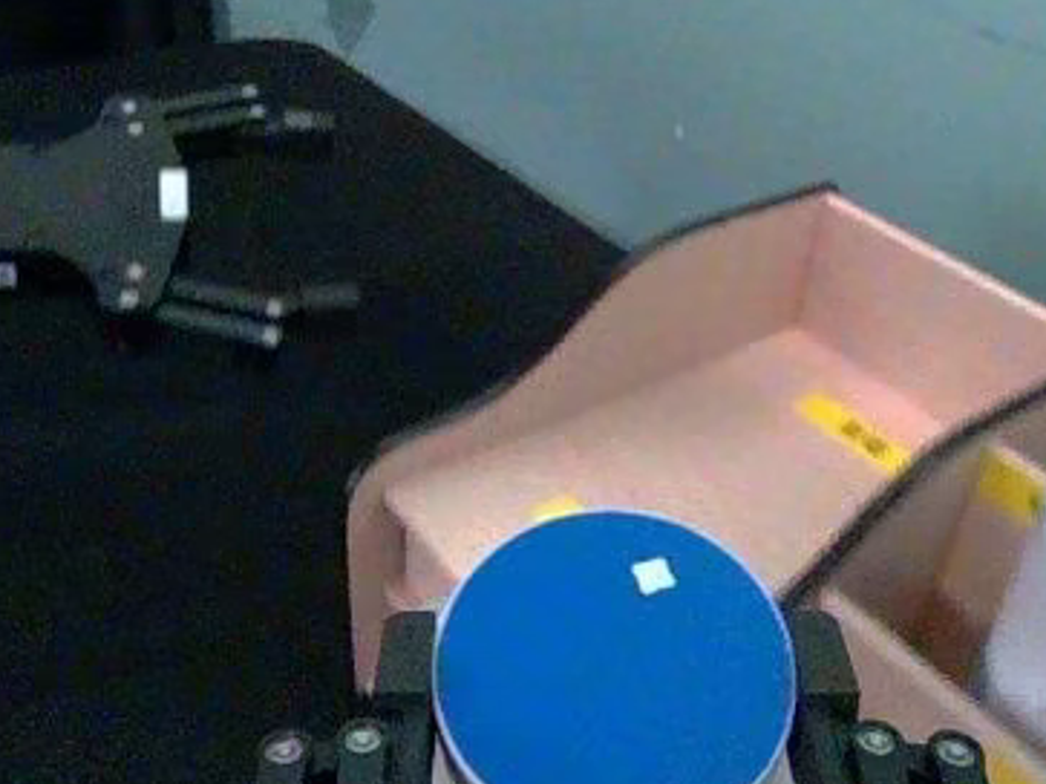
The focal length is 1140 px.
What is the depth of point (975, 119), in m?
0.439
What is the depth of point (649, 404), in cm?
36.9
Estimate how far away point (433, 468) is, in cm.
33.3
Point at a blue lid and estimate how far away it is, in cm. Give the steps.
Pixel: (612, 655)
Edges: (436, 675), (793, 675)
Span in pixels = 793 − 436 = 357 px
Physical span ≈ 4.5 cm
Distance = focal length × physical span / span in pixels = 1140 × 4.5 / 357 = 14.4 cm
